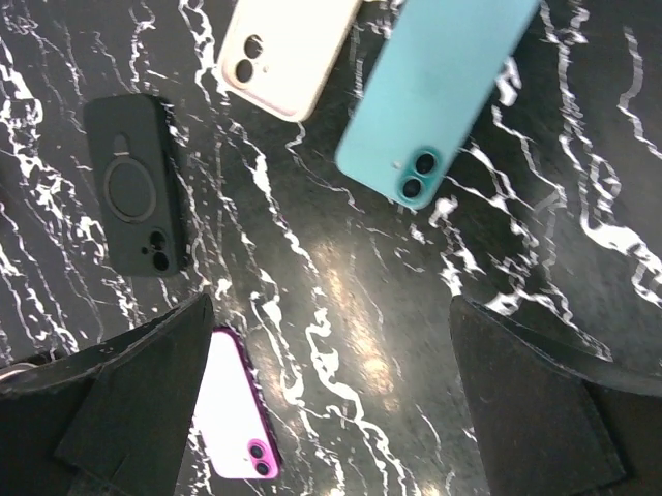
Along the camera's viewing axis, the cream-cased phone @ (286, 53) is 277mm out.
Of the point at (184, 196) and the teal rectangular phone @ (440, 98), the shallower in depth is the teal rectangular phone @ (440, 98).
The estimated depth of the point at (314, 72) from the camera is 273mm.
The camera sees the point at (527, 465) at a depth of 89mm.
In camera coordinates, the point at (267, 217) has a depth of 314mm.
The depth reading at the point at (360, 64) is 267mm.
